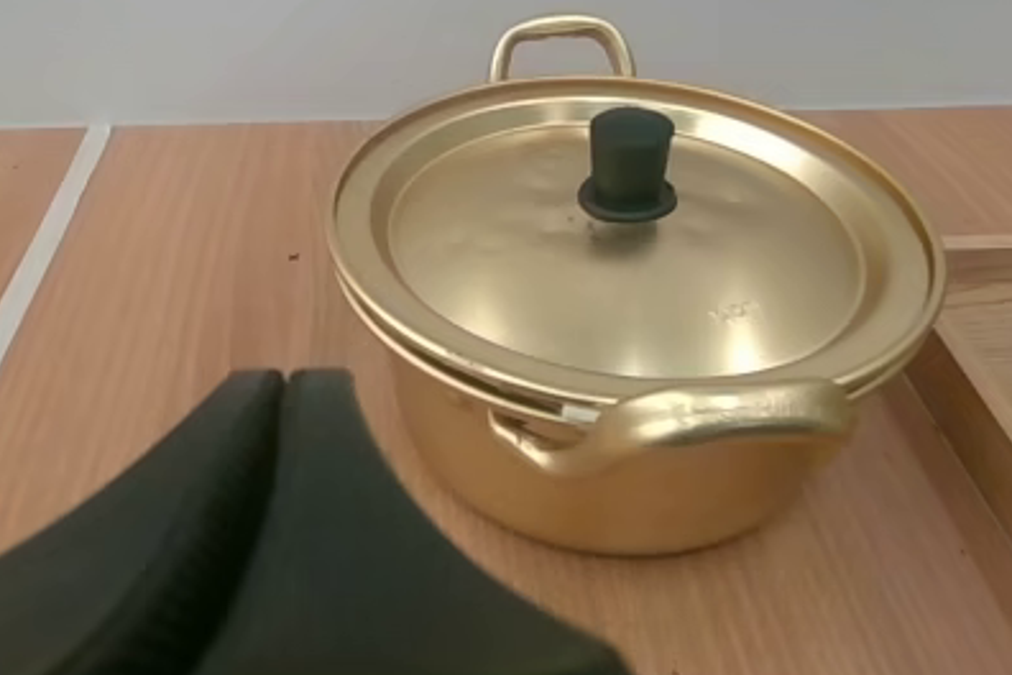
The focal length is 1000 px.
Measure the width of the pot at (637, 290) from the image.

Somewhere near 0.164 m.

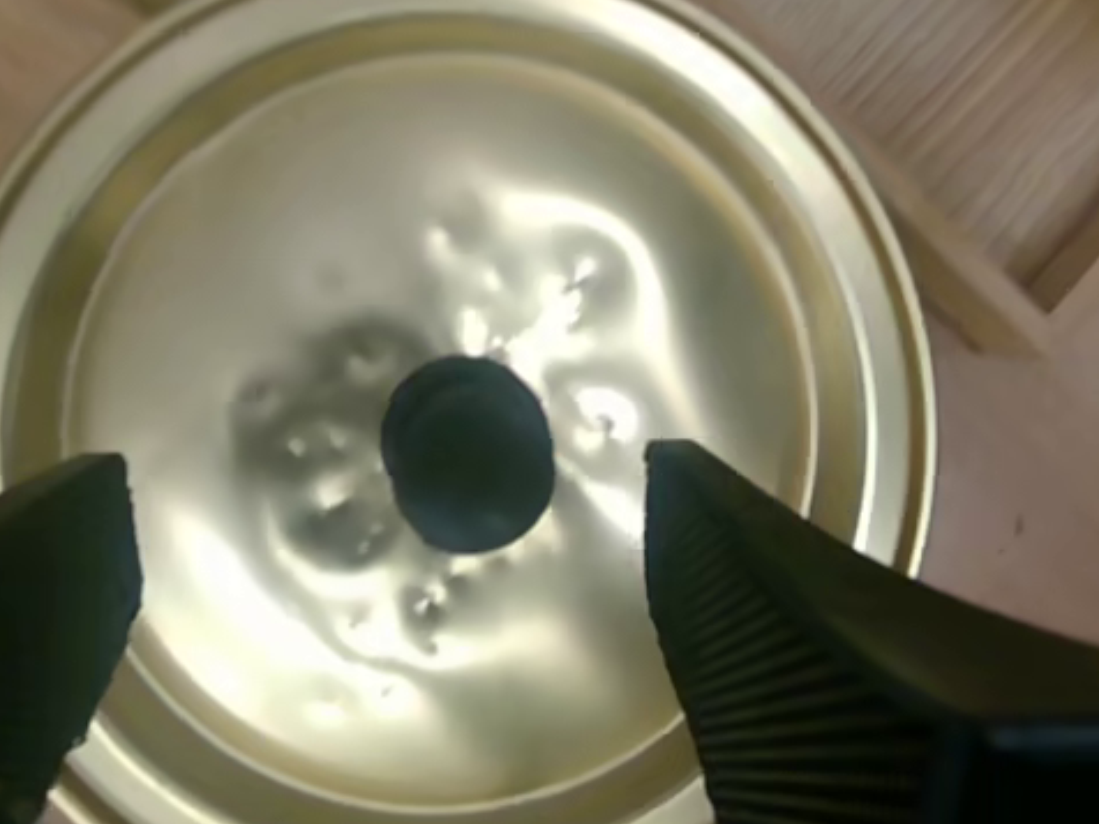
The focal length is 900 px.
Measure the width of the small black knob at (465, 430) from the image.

Somewhere near 0.022 m.

